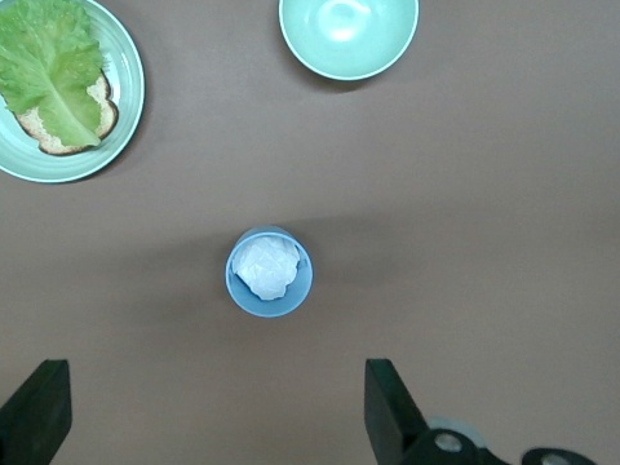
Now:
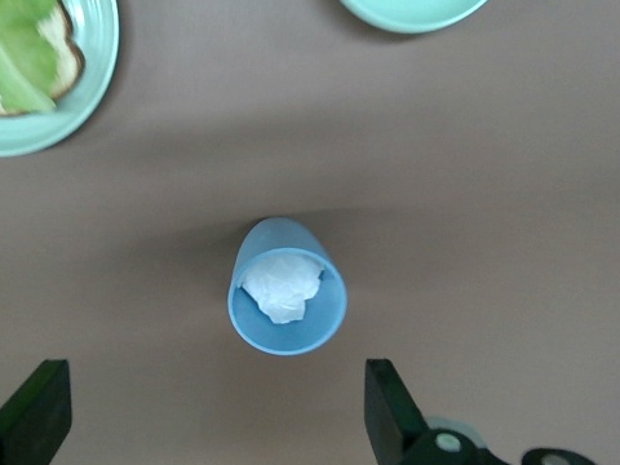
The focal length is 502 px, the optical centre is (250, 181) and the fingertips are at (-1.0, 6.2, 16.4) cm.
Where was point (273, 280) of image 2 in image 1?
[260, 270]
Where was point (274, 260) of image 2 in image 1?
[260, 252]
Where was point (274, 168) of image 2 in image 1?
[261, 187]
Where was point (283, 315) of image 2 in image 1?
[269, 295]
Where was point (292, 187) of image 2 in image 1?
[275, 202]
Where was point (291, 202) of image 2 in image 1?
[275, 213]
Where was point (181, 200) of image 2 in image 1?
[191, 214]
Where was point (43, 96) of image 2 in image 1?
[92, 134]
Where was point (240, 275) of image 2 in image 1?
[235, 265]
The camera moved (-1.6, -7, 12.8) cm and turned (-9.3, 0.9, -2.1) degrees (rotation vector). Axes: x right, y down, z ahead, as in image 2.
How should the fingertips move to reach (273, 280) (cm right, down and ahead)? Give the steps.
In image 1: (260, 270)
Lens distortion: small
Without the rotation = (260, 270) rotated by (9.3, -0.9, 2.1) degrees = (250, 188)
Shift in y = 188 - 280 = -92 px
Pixels from centre = 188 - 181 = 7 px
Depth = (focal length · move down - pixels from centre · move ahead) / shift = (502 · (-7) - 7 · 12.8) / (-92) = (-3514 - 89.6) / (-92) = -3603.6 / (-92) = 39.2 cm
Right of the camera = (x - centre x) · depth / focal length = (273 - 250) · 39.2 / 502 = 1.8 cm
Down from the camera = (y - centre y) · depth / focal length = (280 - 181) · 39.2 / 502 = 7.7 cm
From the fingertips = (right, down, depth) - fingertips = (1.8, 7.7, 39.2) - (-1.0, 6.2, 16.4) = (2.8, 1.5, 22.8) cm
Is that point where the fingertips would close? no
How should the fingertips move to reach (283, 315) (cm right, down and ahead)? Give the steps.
In image 1: (269, 295)
Lens distortion: small
Without the rotation = (269, 295) rotated by (9.3, -0.9, 2.1) degrees = (258, 212)
Shift in y = 212 - 315 = -103 px
Pixels from centre = 212 - 181 = 31 px
Depth = (focal length · move down - pixels from centre · move ahead) / shift = (502 · (-7) - 31 · 12.8) / (-103) = (-3514 - 396.8) / (-103) = -3910.8 / (-103) = 38.0 cm
Right of the camera = (x - centre x) · depth / focal length = (283 - 250) · 38.0 / 502 = 2.5 cm
Down from the camera = (y - centre y) · depth / focal length = (315 - 181) · 38.0 / 502 = 10.1 cm
From the fingertips = (right, down, depth) - fingertips = (2.5, 10.1, 38.0) - (-1.0, 6.2, 16.4) = (3.5, 3.9, 21.6) cm
Is that point where the fingertips would close? no
